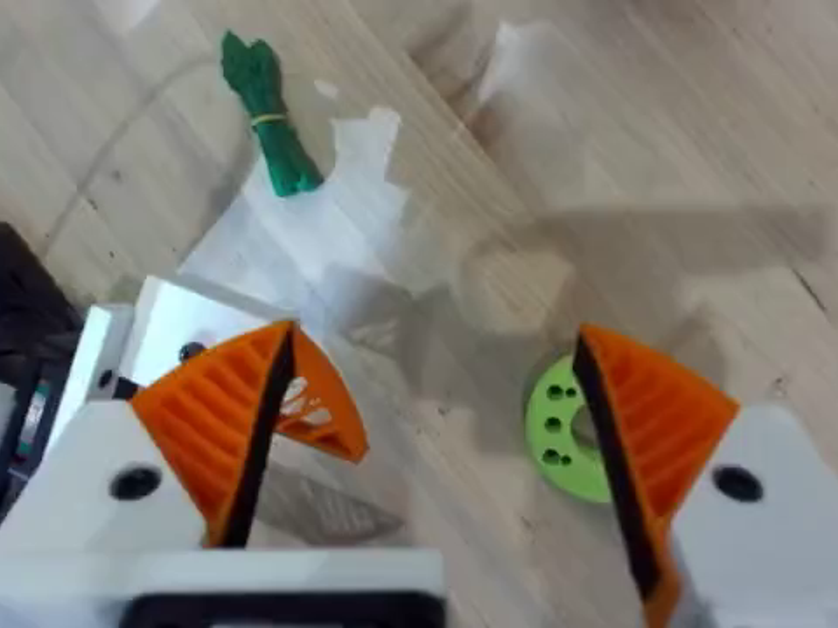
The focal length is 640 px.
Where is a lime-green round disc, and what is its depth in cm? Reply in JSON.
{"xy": [570, 461], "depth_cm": 37.3}
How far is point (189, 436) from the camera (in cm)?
13.3
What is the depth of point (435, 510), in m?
0.41
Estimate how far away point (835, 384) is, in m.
0.35
